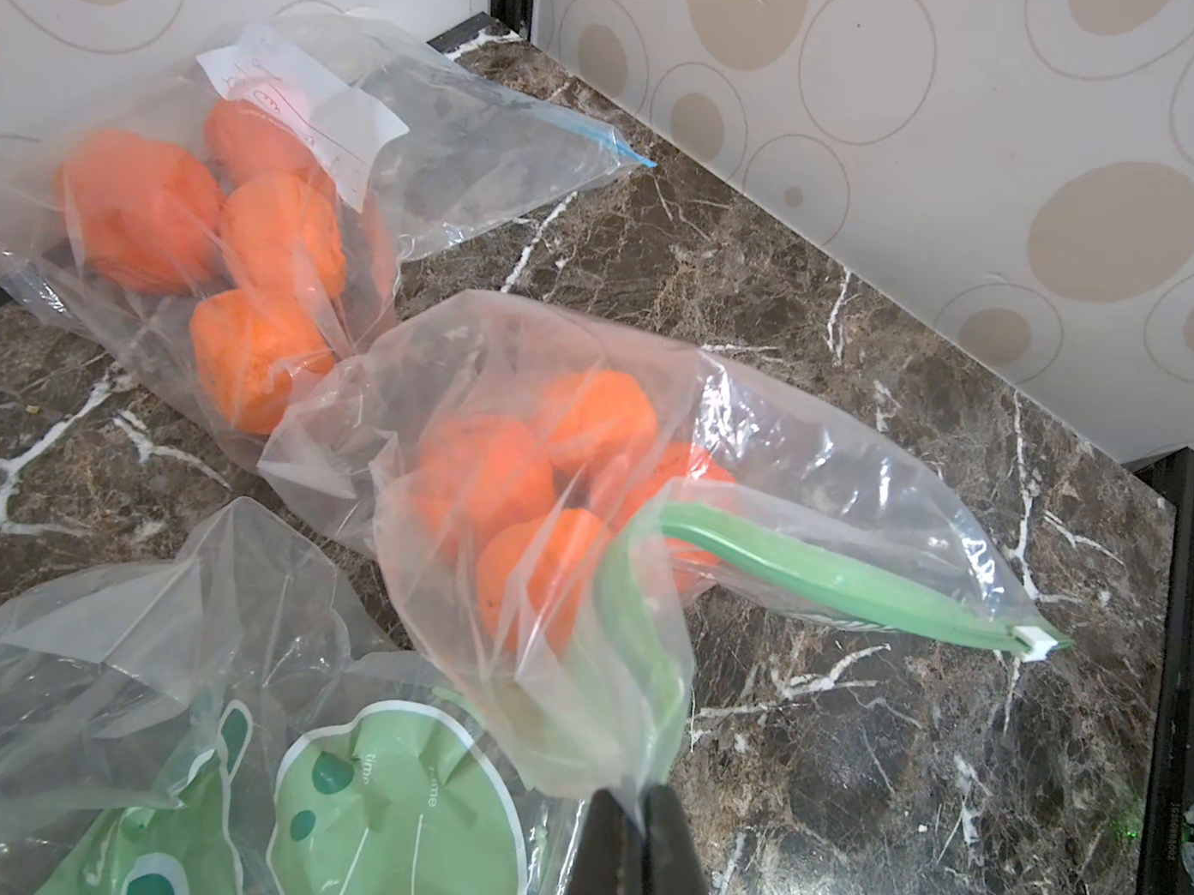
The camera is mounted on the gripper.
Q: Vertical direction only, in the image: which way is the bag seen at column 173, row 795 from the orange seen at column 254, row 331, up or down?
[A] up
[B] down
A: [B] down
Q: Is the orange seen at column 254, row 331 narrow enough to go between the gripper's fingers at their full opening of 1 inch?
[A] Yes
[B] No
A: [B] No
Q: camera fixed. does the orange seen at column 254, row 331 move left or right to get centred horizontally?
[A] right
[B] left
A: [A] right
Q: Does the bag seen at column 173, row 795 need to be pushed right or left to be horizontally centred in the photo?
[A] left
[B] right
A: [B] right
